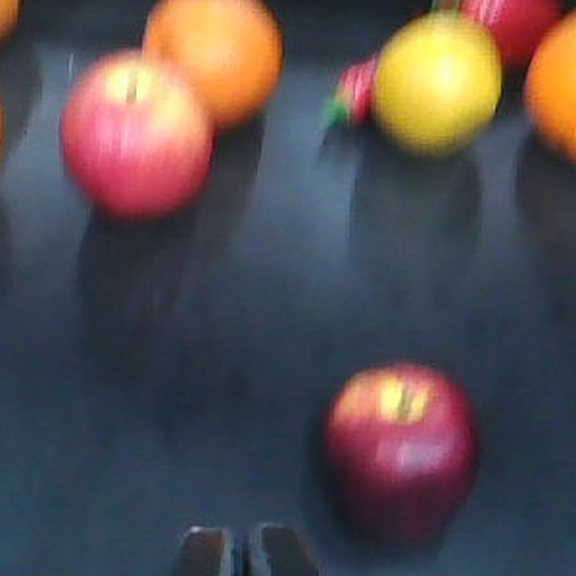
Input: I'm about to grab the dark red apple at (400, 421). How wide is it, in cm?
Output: 6.7 centimetres
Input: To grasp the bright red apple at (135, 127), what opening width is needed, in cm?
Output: 10.0 centimetres
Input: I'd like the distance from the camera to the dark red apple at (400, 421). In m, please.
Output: 0.428 metres
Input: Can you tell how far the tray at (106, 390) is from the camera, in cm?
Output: 53.8 centimetres
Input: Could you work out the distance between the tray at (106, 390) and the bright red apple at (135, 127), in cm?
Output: 16.0 centimetres
